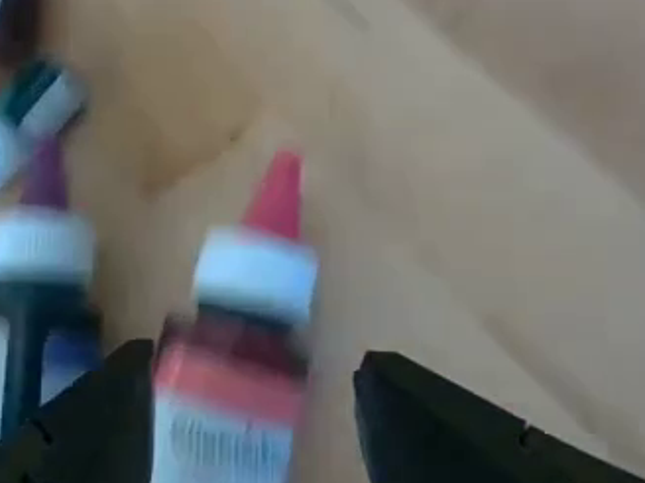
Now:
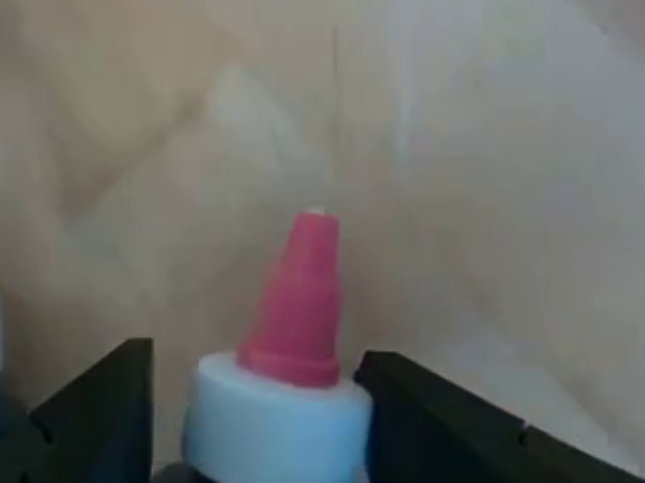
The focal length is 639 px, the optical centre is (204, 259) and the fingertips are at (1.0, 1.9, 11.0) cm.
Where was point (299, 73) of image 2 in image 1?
[308, 117]
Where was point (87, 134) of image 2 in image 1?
[167, 147]
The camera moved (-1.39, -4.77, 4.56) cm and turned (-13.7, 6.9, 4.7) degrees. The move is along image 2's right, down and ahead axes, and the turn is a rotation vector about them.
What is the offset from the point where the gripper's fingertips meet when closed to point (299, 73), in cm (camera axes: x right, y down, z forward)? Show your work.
In image 1: (308, 117)
Lens distortion: small
With the camera's turn undone = (308, 117) rotated by (13.7, -6.9, -4.7) degrees = (216, -59)
Disparity in y = -59 - 73 = -132 px
Pixels from centre = -59 - 259 = -318 px
Depth = (focal length · move down - pixels from centre · move ahead) / disparity = (639 · (-4.77) - (-318) · 4.56) / (-132) = (-3048.03 - (-1450.08)) / (-132) = -1597.95 / (-132) = 12.1 cm
Right of the camera = (x - centre x) · depth / focal length = (299 - 204) · 12.1 / 639 = 1.8 cm
Down from the camera = (y - centre y) · depth / focal length = (73 - 259) · 12.1 / 639 = -3.5 cm
From the fingertips = (right, down, depth) - fingertips = (1.8, -3.5, 12.1) - (1.0, 1.9, 11.0) = (0.8, -5.4, 1.1) cm
Would closing now pinch that exact spot? no
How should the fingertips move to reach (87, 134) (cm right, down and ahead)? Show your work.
In image 1: (167, 147)
Lens distortion: small
With the camera's turn undone = (167, 147) rotated by (13.7, -6.9, -4.7) degrees = (66, -17)
Disparity in y = -17 - 134 = -151 px
Pixels from centre = -17 - 259 = -276 px
Depth = (focal length · move down - pixels from centre · move ahead) / disparity = (639 · (-4.77) - (-276) · 4.56) / (-151) = (-3048.03 - (-1258.56)) / (-151) = -1789.47 / (-151) = 11.9 cm
Right of the camera = (x - centre x) · depth / focal length = (87 - 204) · 11.9 / 639 = -2.2 cm
Down from the camera = (y - centre y) · depth / focal length = (134 - 259) · 11.9 / 639 = -2.3 cm
From the fingertips = (right, down, depth) - fingertips = (-2.2, -2.3, 11.9) - (1.0, 1.9, 11.0) = (-3.2, -4.2, 0.9) cm
Would closing now pinch that exact spot? no
